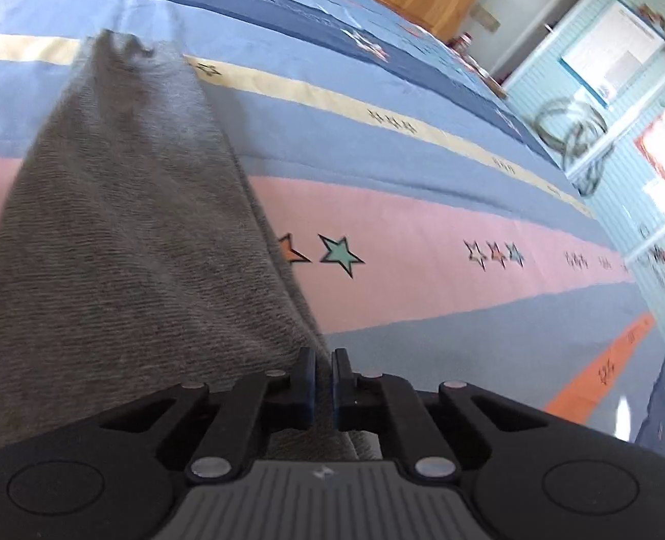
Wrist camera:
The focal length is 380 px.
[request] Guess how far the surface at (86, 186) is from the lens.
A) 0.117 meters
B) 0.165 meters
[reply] B
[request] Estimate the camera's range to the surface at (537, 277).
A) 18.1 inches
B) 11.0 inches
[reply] A
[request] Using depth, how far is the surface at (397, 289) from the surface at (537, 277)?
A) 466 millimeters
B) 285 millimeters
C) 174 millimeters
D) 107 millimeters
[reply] B
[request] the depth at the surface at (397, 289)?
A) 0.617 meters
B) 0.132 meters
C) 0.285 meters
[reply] C
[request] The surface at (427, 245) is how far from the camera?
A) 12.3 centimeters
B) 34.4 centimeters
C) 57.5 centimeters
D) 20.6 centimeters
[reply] B
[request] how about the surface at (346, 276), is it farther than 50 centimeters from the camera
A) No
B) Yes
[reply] A
